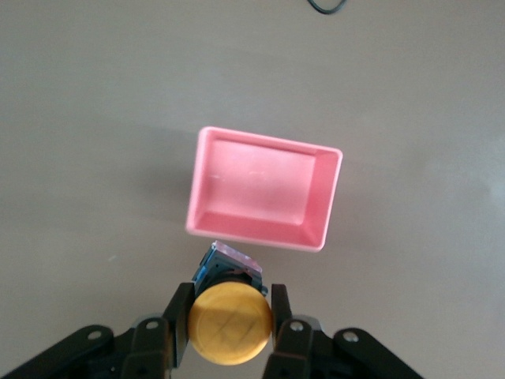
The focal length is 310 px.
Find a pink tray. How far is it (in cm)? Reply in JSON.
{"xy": [263, 189], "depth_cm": 37.9}
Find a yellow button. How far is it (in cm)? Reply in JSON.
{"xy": [230, 316], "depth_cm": 13.5}
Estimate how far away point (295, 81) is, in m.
0.36
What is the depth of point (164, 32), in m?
0.35
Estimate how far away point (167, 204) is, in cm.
37.5
